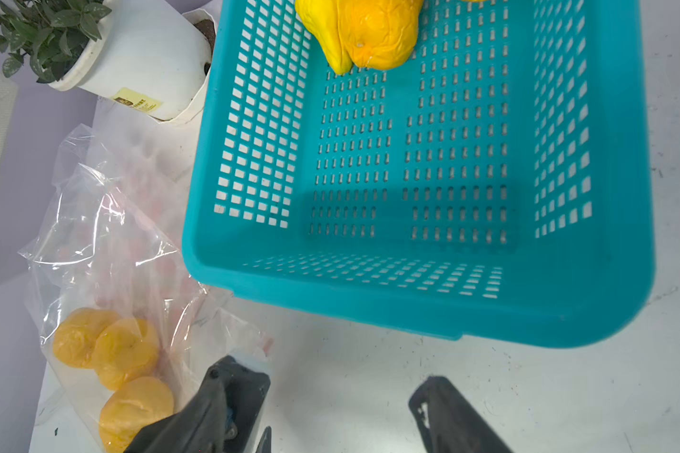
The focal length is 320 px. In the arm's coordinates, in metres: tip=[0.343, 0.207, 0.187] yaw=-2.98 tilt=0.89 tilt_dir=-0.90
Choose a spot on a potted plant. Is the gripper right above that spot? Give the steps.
Potted plant: pixel (50, 0)
Going straight down, the gripper lands at: (445, 348)
Error right in the image: about -0.297 m
Error up in the image: about 0.291 m
Image right, in the arm's axes = (cos(yaw), sin(yaw)) = (cos(-2.98), sin(-2.98)) = (-0.987, -0.161)
Image up, in the arm's axes = (-sin(yaw), cos(yaw)) = (0.161, -0.987)
Move = error right * image right + error up * image up = -0.297 * (-0.987, -0.161) + 0.291 * (0.161, -0.987) = (0.340, -0.239) m
New position = tip + move = (0.343, 0.207) + (0.340, -0.239) = (0.683, -0.032) m
Distance to move = sqrt(0.340^2 + (-0.239)^2) = 0.416 m
Lined up (within 0.02 m)? 0.416 >= 0.02, so no
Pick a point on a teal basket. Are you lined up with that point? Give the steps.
Teal basket: pixel (431, 197)
Going straight down, the gripper lands at: (445, 348)
Error right in the image: about 0.000 m
Error up in the image: about 0.108 m
Image right, in the arm's axes = (cos(yaw), sin(yaw)) = (cos(-2.98), sin(-2.98)) = (-0.987, -0.161)
Image up, in the arm's axes = (-sin(yaw), cos(yaw)) = (0.161, -0.987)
Move = error right * image right + error up * image up = 0.000 * (-0.987, -0.161) + 0.108 * (0.161, -0.987) = (0.017, -0.107) m
New position = tip + move = (0.343, 0.207) + (0.017, -0.107) = (0.360, 0.100) m
Distance to move = sqrt(0.017^2 + (-0.107)^2) = 0.108 m
Lined up (within 0.02 m)? 0.108 >= 0.02, so no
